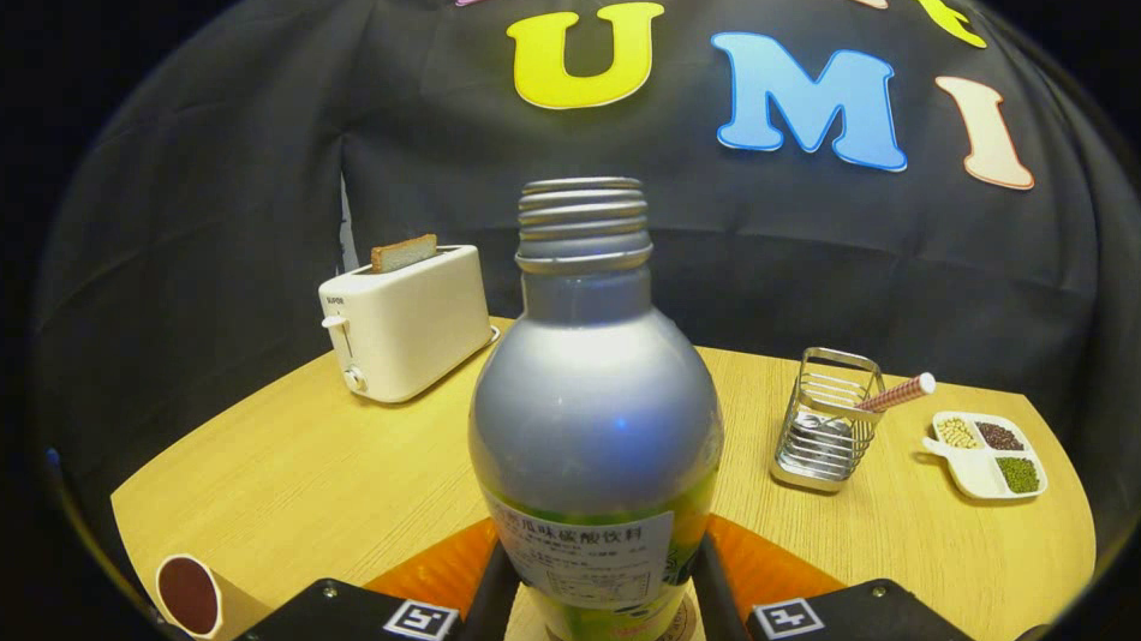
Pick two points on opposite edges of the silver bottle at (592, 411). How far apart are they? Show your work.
Real span: about 5.6 cm
Edge pixels: (477, 388), (722, 438)
Span in pixels = sqrt((722 - 477)^2 + (438 - 388)^2) = 250 px
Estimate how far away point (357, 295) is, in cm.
34.2
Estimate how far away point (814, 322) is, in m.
0.571
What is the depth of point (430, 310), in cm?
43.0
